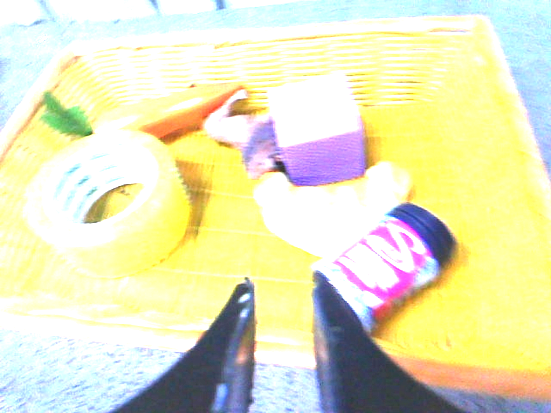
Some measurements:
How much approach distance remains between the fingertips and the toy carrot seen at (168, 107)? Approximately 290 millimetres.
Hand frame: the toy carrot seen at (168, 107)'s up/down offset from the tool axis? The toy carrot seen at (168, 107) is 13 millimetres up.
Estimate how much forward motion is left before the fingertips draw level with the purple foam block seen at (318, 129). 203 millimetres forward.
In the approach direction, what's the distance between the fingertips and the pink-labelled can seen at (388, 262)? About 115 millimetres.
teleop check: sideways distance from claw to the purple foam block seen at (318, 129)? Just about 31 millimetres to the right.
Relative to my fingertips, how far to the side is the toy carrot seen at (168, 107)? 96 millimetres to the left or so.
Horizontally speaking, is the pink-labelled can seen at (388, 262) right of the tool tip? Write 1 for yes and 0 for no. 1
